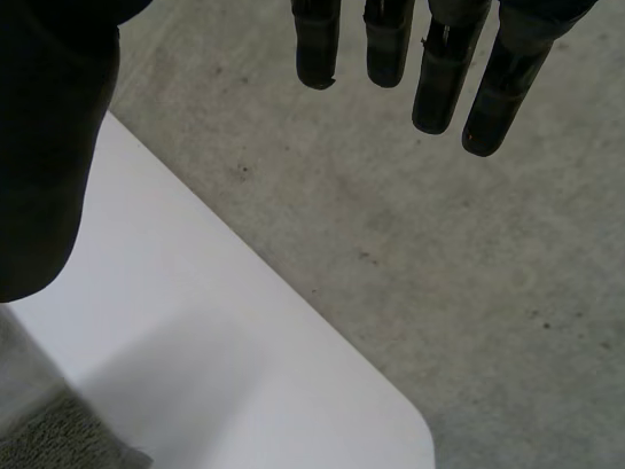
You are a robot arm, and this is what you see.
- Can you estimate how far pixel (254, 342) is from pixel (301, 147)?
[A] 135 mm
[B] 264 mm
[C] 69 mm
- B
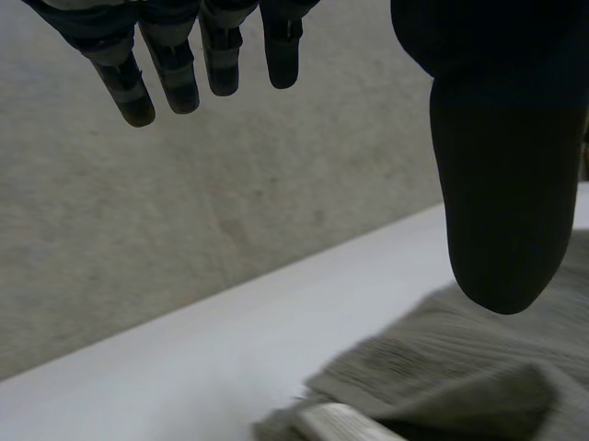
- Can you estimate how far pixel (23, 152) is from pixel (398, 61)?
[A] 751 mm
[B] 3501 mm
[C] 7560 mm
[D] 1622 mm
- A
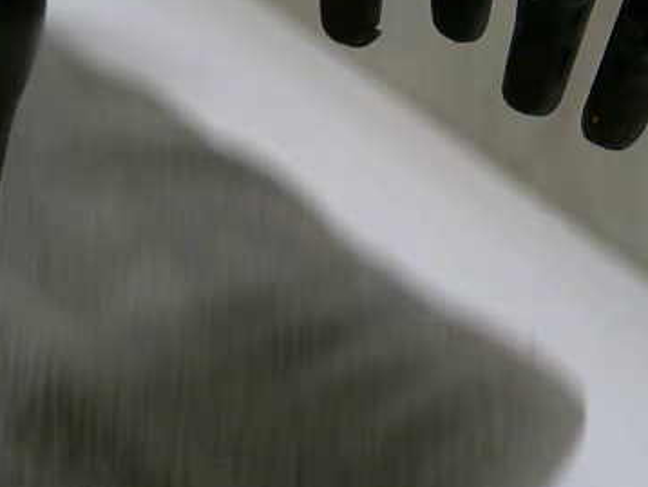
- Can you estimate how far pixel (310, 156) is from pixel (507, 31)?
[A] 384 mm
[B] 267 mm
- B
